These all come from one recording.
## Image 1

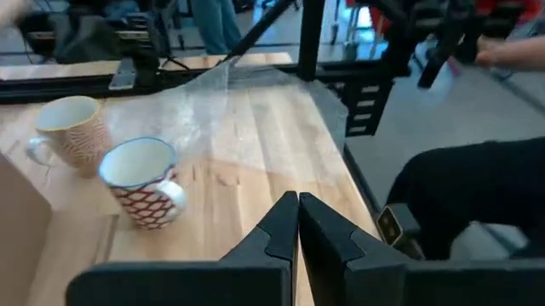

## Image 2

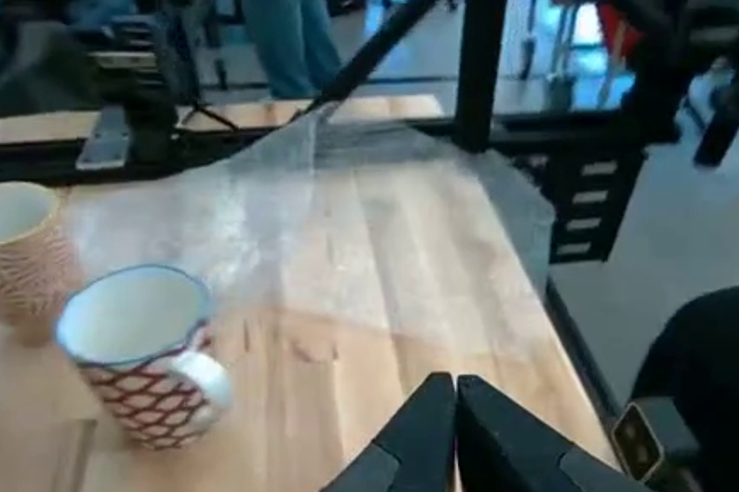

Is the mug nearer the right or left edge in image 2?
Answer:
Left.
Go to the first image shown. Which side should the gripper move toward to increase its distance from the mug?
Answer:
Right.
